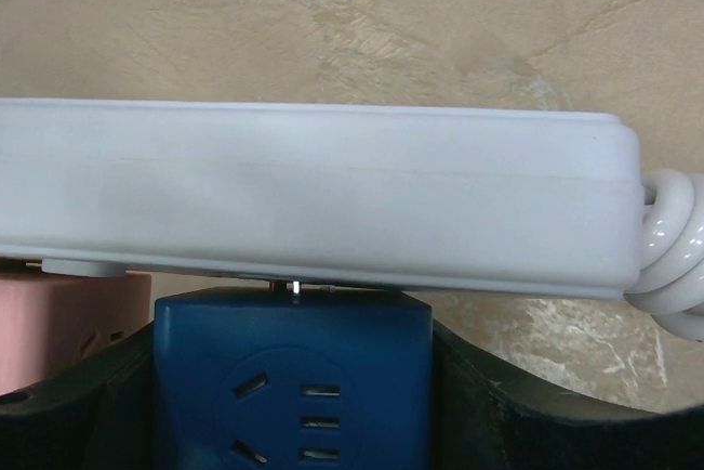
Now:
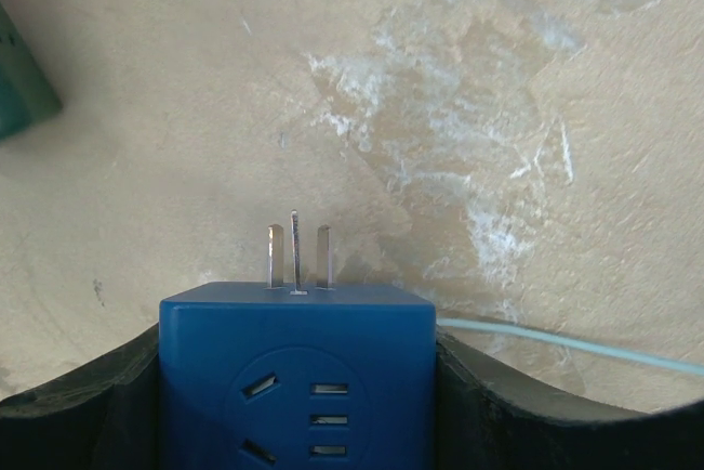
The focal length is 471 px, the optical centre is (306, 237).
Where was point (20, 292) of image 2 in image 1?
hidden
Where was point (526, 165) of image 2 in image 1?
[620, 363]
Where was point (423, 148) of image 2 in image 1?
[521, 332]
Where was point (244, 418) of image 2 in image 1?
moved
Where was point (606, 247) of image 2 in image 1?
hidden
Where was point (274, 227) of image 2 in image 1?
hidden
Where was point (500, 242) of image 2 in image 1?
hidden
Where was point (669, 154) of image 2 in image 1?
out of view
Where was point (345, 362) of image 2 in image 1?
moved
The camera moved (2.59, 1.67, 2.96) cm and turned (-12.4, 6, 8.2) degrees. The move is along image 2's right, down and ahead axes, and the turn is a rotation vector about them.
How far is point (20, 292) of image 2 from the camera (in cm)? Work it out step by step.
Match in image 1: hidden, so can't triangulate
Depth ≈ 22.0 cm
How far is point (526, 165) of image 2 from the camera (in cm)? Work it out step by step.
Match in image 1: (620, 363)
Lens distortion: small
With the camera's turn undone = (620, 363) rotated by (12.4, -6, -8.2) degrees = (554, 216)
Disparity in y = 216 − 165 = 51 px
Pixels from centre = 216 − 237 = -21 px
Depth = (focal length × move down − pixels from centre × move ahead) ÷ disparity = (471 × 1.67 − (-21) × 2.96) ÷ 51 = (786.57 − (-62.16)) ÷ 51 = 848.73 ÷ 51 = 16.6 cm
